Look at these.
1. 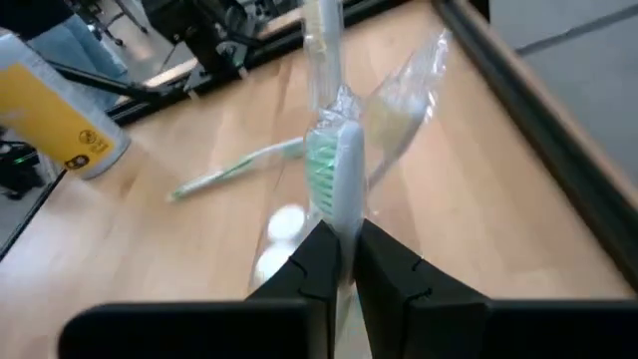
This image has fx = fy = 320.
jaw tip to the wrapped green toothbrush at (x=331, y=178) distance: 2.3cm
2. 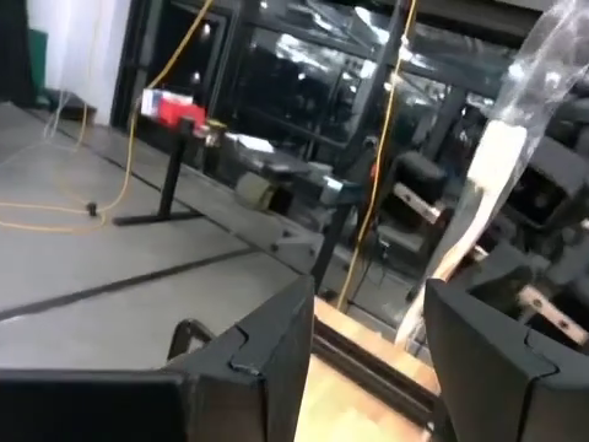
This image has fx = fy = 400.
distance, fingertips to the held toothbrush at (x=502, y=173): 10.1cm
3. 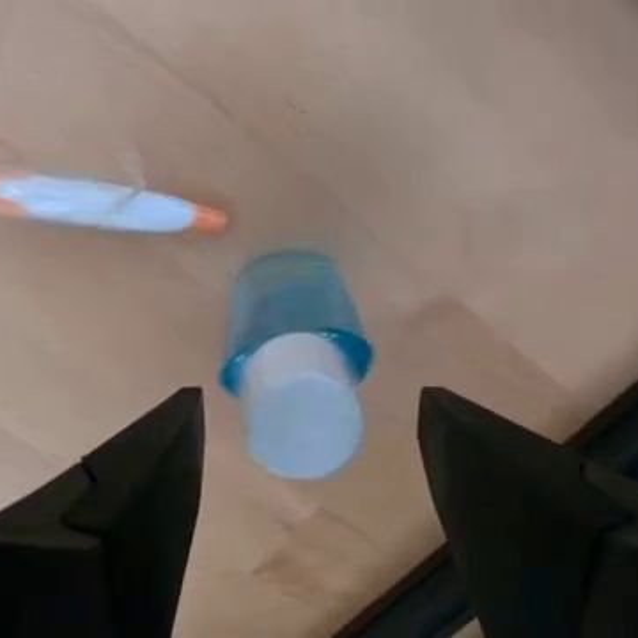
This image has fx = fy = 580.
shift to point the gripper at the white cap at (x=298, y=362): 0.4cm left, 0.8cm up
